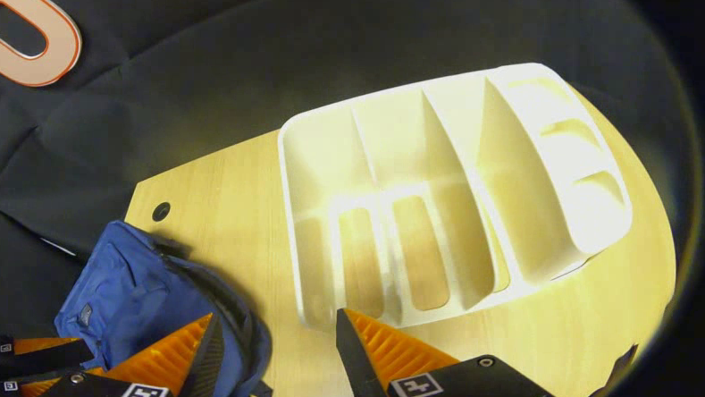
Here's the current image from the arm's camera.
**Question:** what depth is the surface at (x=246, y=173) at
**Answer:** Maybe 52.2 cm.

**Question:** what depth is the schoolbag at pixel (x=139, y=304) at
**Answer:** Maybe 28.4 cm.

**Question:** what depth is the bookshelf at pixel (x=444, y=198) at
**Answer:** Maybe 37.3 cm.

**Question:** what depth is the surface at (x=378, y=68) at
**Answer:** Maybe 46.5 cm.

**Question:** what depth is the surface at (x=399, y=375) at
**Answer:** Maybe 8.5 cm.

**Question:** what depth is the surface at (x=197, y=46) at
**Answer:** Maybe 31.6 cm.

